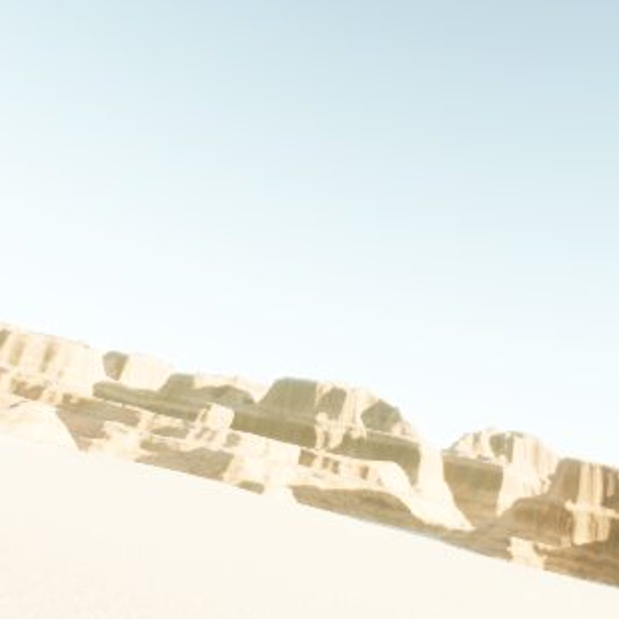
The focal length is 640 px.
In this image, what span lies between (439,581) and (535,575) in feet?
103

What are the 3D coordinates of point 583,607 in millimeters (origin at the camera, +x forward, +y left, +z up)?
(50511, -21747, -23392)

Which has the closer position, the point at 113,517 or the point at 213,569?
the point at 213,569

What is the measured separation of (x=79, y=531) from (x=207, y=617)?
12.2 metres

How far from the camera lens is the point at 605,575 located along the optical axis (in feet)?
260

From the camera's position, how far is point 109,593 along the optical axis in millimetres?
20670

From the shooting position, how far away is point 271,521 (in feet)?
195

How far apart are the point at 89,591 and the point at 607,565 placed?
7769 cm

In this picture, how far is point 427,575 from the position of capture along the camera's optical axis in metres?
46.5

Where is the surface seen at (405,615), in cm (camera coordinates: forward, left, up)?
(2886, -438, -1347)

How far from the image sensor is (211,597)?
23.4 metres

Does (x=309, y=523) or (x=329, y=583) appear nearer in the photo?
(x=329, y=583)

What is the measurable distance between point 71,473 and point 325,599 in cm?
3748

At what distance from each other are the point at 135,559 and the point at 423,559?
3801 centimetres

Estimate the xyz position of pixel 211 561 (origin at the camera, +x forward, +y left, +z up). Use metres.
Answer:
(30.80, 4.38, -11.66)

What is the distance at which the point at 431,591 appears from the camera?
38637 mm

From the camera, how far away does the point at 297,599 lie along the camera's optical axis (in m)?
26.7

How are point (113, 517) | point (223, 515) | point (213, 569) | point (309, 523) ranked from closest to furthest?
point (213, 569), point (113, 517), point (223, 515), point (309, 523)

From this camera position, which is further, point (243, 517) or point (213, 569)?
point (243, 517)

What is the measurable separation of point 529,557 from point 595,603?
24.6 metres

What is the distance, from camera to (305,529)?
59726mm

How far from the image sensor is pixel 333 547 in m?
50.0

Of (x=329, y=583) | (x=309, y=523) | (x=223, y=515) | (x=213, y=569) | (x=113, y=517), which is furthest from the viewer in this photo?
(x=309, y=523)
